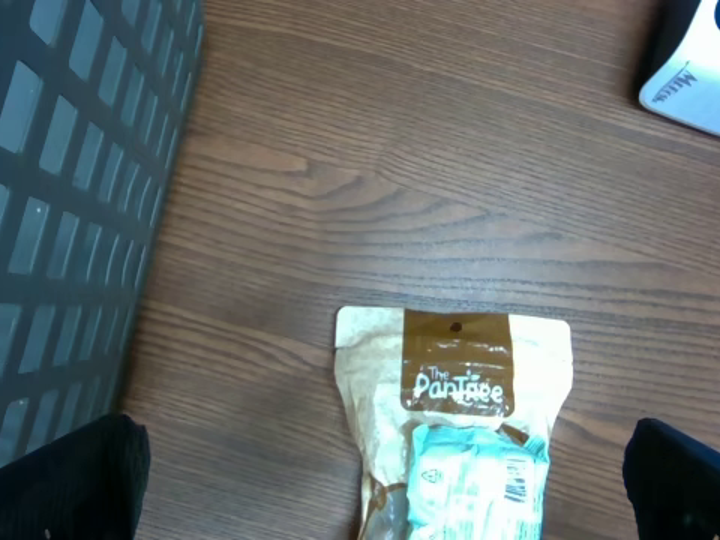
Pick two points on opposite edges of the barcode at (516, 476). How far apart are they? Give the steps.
True size ≈ 2.3 cm
Edge pixels: (515, 501), (517, 458)
Size in pixels = √((517 − 515)² + (501 − 458)²) = 43 px
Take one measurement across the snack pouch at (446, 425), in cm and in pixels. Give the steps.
True size ≈ 12.6 cm
Edge pixels: (348, 422), (550, 430)
Size in pixels = √((550 − 348)² + (430 − 422)²) = 202 px
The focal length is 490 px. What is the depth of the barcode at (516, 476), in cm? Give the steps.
Depth = focal length × true size ÷ size in pixels = 490 × 2.3 ÷ 43 = 26.2 cm
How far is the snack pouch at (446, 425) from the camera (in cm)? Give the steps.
Depth = focal length × true size ÷ size in pixels = 490 × 12.6 ÷ 202 = 30.6 cm
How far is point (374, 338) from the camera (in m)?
0.310
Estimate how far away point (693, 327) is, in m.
0.346
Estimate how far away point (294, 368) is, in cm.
32.7
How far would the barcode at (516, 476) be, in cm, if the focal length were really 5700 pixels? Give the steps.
Depth = focal length × true size ÷ size in pixels = 5700 × 2.3 ÷ 43 = 304.9 cm
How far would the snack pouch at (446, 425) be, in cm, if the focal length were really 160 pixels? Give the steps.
Depth = focal length × true size ÷ size in pixels = 160 × 12.6 ÷ 202 = 10.0 cm
